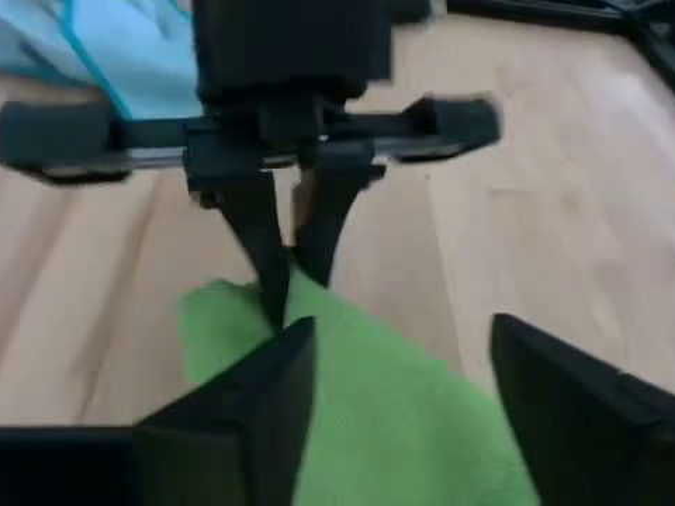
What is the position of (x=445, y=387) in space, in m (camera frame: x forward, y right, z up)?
(0.221, 0.053, -0.066)

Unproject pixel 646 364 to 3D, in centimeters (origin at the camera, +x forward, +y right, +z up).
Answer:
(26.2, 18.5, -6.7)

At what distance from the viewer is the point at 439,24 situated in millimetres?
517

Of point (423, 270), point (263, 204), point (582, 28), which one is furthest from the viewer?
point (582, 28)

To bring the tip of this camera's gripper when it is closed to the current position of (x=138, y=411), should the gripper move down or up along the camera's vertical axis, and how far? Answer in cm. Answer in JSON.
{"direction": "down", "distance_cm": 5.6}

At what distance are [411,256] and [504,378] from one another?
20.5 centimetres

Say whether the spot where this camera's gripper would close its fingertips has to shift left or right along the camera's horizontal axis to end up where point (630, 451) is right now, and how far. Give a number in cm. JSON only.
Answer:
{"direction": "right", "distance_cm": 2.1}

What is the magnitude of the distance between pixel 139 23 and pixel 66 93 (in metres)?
0.080

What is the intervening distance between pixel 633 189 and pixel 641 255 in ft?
0.252

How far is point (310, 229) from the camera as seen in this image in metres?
0.191

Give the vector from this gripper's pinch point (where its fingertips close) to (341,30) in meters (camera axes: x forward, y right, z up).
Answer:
(0.019, -0.015, 0.082)

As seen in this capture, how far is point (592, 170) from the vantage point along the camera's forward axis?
1.230 feet

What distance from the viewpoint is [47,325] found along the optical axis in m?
0.240

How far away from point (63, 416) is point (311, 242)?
0.465 ft

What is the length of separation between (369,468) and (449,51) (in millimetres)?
428

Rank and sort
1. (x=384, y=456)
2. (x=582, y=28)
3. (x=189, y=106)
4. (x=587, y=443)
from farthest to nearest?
(x=582, y=28) > (x=189, y=106) > (x=384, y=456) > (x=587, y=443)

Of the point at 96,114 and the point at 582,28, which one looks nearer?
the point at 96,114

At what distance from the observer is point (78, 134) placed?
5.97 inches

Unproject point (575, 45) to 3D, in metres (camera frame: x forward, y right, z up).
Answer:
(0.525, 0.283, 0.246)

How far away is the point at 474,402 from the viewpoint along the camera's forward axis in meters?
0.221

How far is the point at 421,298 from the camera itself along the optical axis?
275mm

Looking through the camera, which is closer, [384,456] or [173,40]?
[384,456]

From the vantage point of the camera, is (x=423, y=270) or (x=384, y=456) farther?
(x=423, y=270)

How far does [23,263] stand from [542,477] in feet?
0.929

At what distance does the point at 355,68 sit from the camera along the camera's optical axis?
132 mm

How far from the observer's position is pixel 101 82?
13.51 inches

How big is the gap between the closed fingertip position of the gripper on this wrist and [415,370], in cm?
12.4
